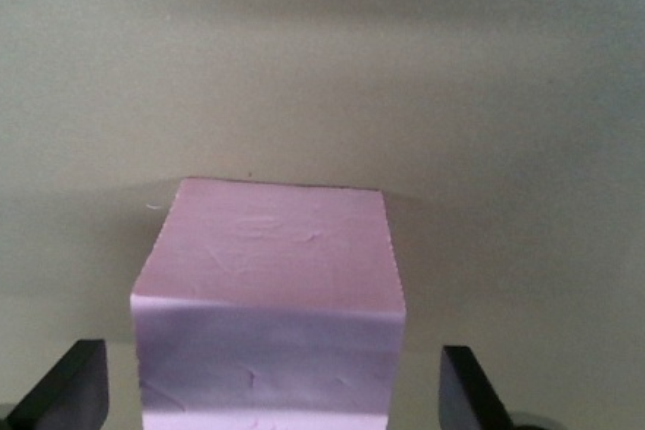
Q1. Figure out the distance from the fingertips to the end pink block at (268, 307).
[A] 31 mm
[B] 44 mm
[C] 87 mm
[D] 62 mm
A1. B

